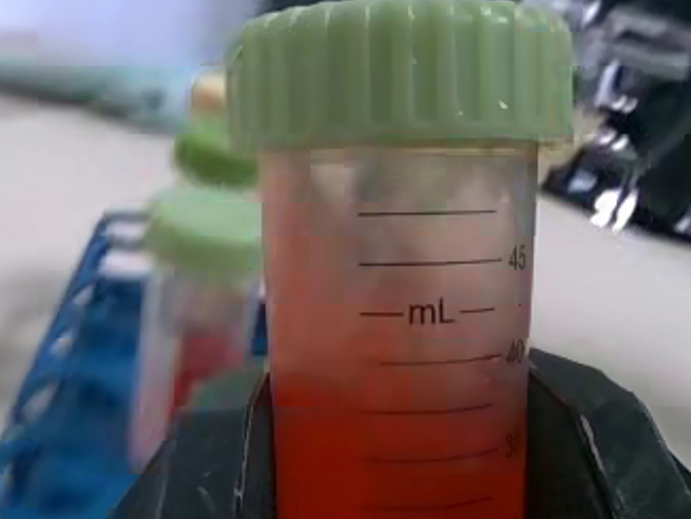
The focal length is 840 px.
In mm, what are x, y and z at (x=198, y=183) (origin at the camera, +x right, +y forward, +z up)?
(-48, 272, 24)

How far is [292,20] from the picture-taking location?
3.15 inches

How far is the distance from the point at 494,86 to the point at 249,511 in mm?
45

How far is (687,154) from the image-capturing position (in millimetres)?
257

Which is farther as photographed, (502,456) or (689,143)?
(689,143)

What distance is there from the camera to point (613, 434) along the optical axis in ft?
0.256

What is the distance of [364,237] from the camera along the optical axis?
0.266 ft

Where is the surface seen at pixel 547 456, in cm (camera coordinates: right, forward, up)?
(2.1, 8.6, -2.1)

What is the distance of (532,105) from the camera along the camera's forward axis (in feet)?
0.267

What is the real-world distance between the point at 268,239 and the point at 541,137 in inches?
1.16

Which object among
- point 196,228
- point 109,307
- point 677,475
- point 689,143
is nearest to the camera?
point 677,475

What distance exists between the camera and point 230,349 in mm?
231

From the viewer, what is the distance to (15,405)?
0.804 ft

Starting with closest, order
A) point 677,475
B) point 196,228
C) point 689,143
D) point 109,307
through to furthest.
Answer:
point 677,475 → point 196,228 → point 689,143 → point 109,307

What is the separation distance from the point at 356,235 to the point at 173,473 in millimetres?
28

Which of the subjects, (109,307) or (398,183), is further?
(109,307)

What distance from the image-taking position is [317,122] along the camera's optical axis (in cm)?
7.9

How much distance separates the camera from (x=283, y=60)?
0.080 metres

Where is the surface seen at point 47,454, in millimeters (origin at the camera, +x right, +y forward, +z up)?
(-89, 241, -58)

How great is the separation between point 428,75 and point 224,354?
0.538 feet

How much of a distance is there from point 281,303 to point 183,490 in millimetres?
24

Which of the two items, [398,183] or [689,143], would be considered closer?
[398,183]

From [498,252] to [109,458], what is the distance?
0.620 feet
